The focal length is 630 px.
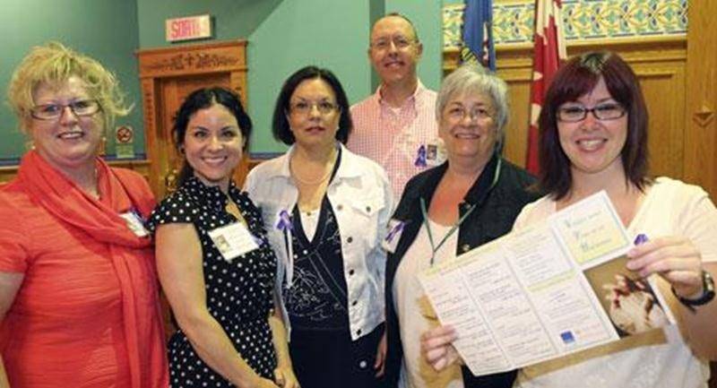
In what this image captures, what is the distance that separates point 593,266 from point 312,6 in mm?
4558

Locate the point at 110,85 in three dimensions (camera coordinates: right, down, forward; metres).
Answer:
(-0.71, -0.31, 1.79)

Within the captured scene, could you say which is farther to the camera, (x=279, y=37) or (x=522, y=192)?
(x=279, y=37)

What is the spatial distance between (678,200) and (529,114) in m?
3.06

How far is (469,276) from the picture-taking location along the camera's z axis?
1328 mm

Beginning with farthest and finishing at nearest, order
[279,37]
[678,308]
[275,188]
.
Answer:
1. [279,37]
2. [275,188]
3. [678,308]

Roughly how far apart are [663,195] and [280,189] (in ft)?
4.47

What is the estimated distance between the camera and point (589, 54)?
144cm

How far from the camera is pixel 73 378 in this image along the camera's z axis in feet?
5.37

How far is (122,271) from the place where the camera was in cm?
171

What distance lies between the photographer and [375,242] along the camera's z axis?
2.32 metres

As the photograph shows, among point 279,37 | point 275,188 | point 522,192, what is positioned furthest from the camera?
point 279,37

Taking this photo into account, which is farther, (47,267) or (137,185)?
(137,185)

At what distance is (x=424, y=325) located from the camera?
1.98 meters

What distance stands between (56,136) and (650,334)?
5.10 ft

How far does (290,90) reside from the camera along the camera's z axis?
2.41 meters

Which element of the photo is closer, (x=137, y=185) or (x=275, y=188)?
(x=137, y=185)

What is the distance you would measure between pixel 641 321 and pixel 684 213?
291mm

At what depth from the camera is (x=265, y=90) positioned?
18.8 ft

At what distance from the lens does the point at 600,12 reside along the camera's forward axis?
13.6 ft

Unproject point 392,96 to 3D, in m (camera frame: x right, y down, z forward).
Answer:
(0.17, -0.50, 3.23)

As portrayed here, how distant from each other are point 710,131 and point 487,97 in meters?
2.59

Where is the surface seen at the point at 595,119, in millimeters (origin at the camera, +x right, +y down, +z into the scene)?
(525, -165, 1384)
